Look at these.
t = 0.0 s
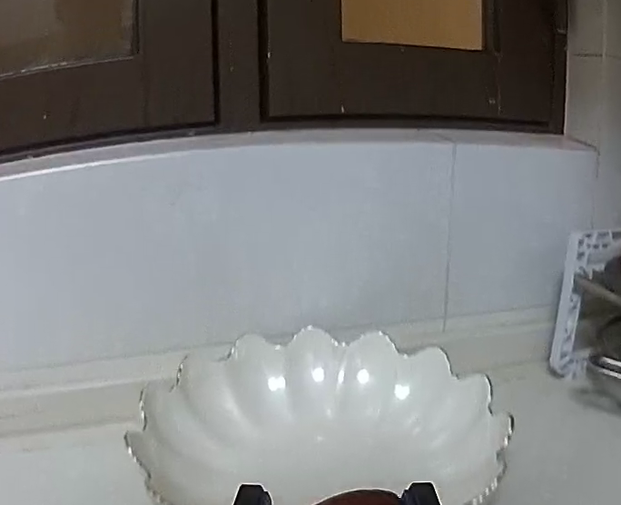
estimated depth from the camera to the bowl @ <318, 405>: 0.500 meters
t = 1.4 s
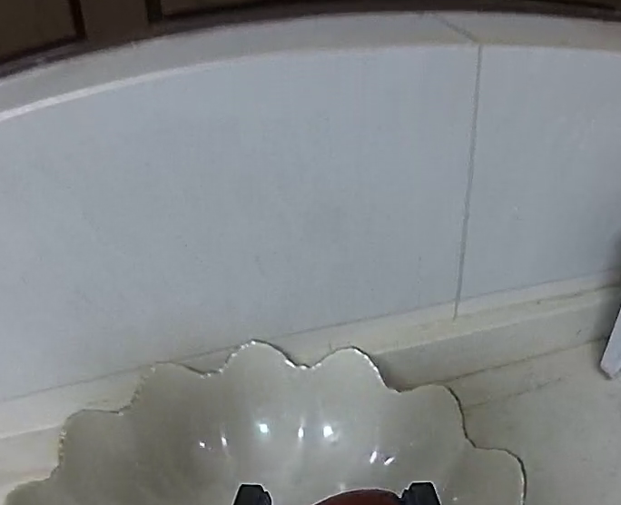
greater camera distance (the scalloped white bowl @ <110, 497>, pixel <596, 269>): pixel <596, 269>
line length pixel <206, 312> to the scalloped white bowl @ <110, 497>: 0.131 meters
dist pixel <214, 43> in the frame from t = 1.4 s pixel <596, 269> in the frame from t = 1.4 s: 0.332 meters
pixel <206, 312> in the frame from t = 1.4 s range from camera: 0.345 meters
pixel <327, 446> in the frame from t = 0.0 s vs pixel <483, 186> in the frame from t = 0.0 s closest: pixel <327, 446> in the frame from t = 0.0 s
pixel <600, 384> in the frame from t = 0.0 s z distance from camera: 0.552 meters
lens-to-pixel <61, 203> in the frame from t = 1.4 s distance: 0.284 meters
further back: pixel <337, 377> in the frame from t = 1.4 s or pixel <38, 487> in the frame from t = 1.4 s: pixel <337, 377> in the frame from t = 1.4 s
